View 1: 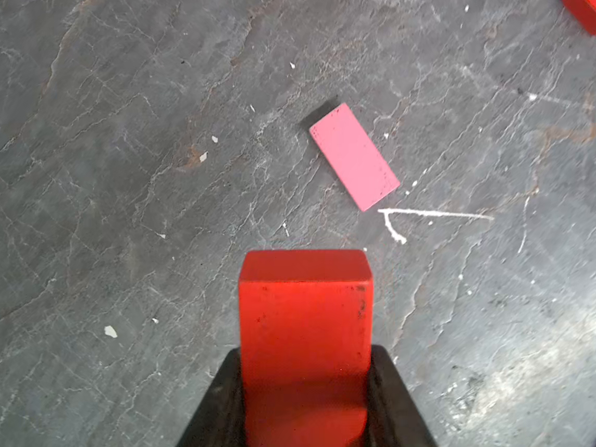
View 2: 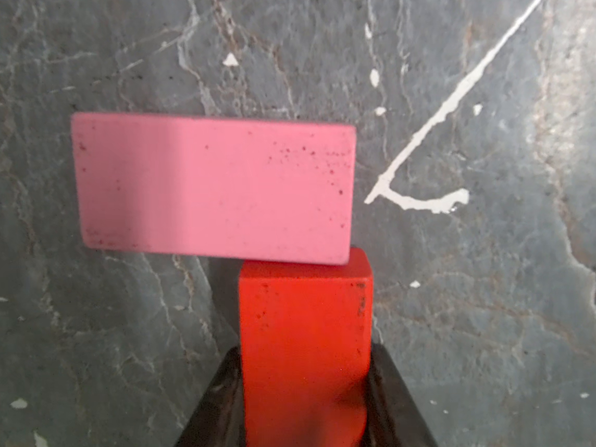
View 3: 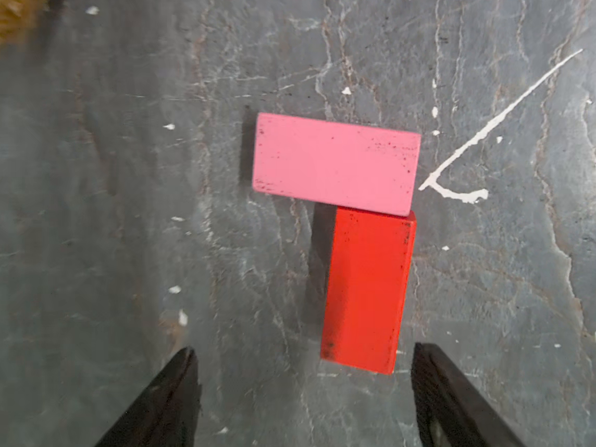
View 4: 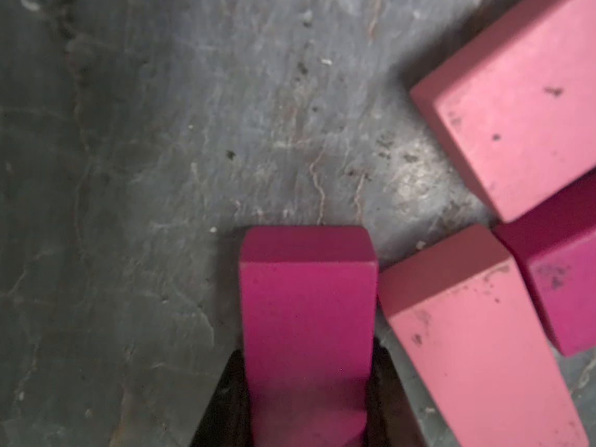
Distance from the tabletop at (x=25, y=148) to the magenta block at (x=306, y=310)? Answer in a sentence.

The distance is about 70 mm.

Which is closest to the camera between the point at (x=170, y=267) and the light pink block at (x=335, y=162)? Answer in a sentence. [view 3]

The nearer one is the light pink block at (x=335, y=162).

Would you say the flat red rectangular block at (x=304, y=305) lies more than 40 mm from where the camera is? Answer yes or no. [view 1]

yes

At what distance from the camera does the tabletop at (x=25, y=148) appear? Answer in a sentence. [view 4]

It's roughly 77 mm from the lens.

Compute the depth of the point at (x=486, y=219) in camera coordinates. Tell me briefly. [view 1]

213 mm or so.

